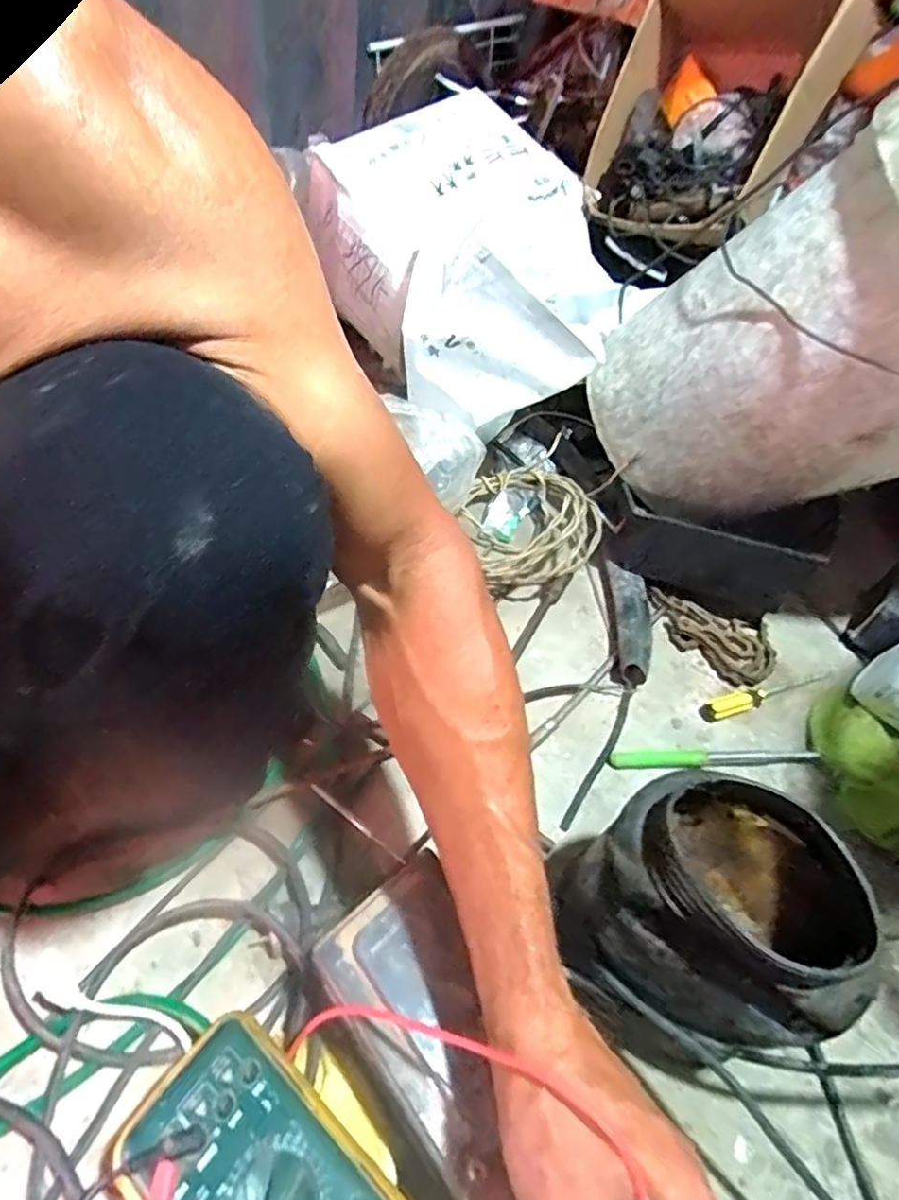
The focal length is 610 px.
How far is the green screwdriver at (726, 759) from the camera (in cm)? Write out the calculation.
Opposite edges: (607, 760), (817, 755)
True size parallel to the image plane ≈ 19.3 cm
Size in the image = √((817 - 607)² + (760 - 755)²) = 210 px
Depth = focal length × true size / size in the image = 610 × 19.3 / 210 = 56.1 cm
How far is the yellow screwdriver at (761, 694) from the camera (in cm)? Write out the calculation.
Opposite edges: (703, 721), (826, 673)
True size parallel to the image plane ≈ 13.1 cm
Size in the image = √((826 - 703)² + (721 - 673)²) = 132 px
Depth = focal length × true size / size in the image = 610 × 13.1 / 132 = 60.5 cm
